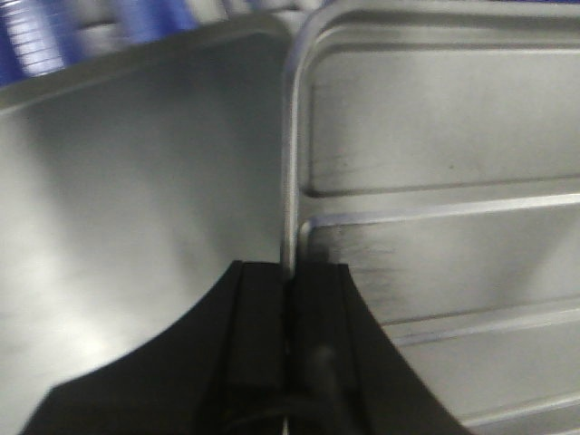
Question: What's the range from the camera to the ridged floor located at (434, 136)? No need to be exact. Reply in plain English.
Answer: Relative to the camera, the ridged floor located at (434, 136) sits at a depth of 131 millimetres.

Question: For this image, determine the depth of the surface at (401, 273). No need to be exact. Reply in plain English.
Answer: The camera sees the surface at (401, 273) at a depth of 144 millimetres.

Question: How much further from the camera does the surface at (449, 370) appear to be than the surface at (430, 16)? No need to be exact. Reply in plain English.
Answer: Taking the surface at (430, 16) as the reference, the surface at (449, 370) is farther away by 44 millimetres.

